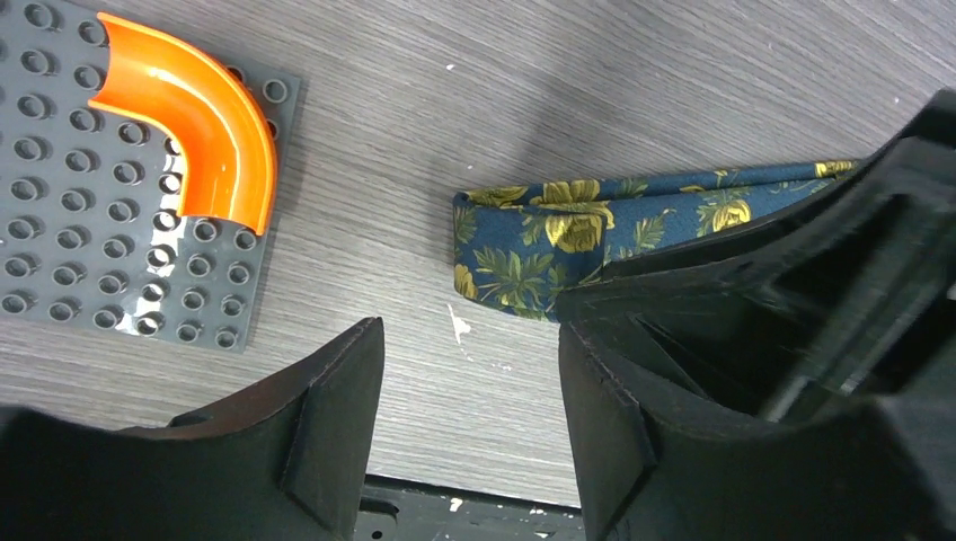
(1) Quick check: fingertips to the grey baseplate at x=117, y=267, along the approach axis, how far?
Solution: 50 millimetres from the fingertips.
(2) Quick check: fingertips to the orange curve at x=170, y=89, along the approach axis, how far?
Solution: 82 millimetres from the fingertips.
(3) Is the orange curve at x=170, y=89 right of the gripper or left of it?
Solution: It's left for the orange curve at x=170, y=89.
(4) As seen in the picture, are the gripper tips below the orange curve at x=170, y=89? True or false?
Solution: True.
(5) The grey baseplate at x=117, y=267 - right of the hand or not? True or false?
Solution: false
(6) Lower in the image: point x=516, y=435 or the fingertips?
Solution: Point x=516, y=435 is lower in the image.
